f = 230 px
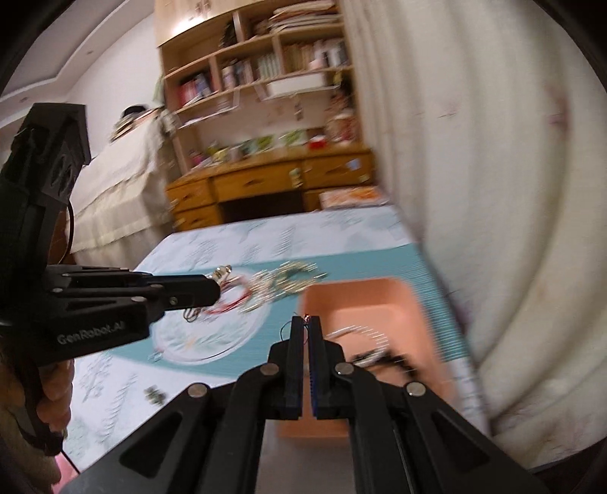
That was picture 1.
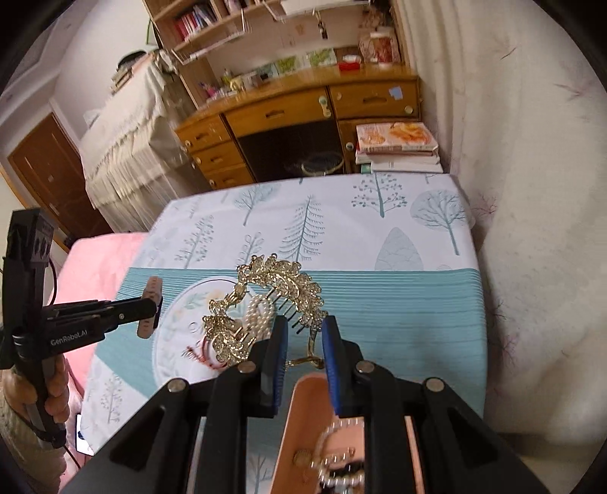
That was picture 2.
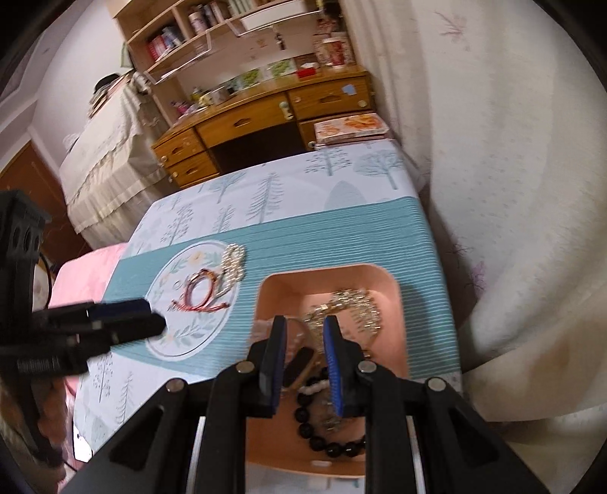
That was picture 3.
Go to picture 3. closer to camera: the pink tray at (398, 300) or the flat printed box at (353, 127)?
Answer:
It's the pink tray.
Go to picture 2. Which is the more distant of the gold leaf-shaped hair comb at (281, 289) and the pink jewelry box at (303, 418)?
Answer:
the pink jewelry box
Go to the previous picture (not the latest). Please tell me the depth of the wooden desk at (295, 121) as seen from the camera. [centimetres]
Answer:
About 83.8 centimetres from the camera.
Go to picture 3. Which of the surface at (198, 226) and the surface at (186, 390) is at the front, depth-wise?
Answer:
Should be the surface at (186, 390).
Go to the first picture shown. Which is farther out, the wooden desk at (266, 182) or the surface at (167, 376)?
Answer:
The more distant is the wooden desk at (266, 182).
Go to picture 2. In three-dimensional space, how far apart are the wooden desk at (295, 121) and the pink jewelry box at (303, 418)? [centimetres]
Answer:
Roughly 98.0 centimetres.
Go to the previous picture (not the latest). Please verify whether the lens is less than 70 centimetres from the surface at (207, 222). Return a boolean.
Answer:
true
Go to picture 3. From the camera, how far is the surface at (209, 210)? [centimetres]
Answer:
Close to 42.3 centimetres.
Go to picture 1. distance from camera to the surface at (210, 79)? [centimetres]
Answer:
That's 109.0 centimetres.
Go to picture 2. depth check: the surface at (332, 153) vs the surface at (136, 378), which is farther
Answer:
The surface at (332, 153).
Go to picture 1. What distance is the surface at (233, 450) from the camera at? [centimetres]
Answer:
Roughly 4.2 centimetres from the viewpoint.
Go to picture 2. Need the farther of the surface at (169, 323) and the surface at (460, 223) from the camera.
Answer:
I'd go with the surface at (169, 323).
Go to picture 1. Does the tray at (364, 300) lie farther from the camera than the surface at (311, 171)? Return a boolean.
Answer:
false
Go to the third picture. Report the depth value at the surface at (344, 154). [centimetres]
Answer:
Depth: 40.2 centimetres.
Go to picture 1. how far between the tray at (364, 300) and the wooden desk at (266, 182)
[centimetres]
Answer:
Looks like 97.1 centimetres.
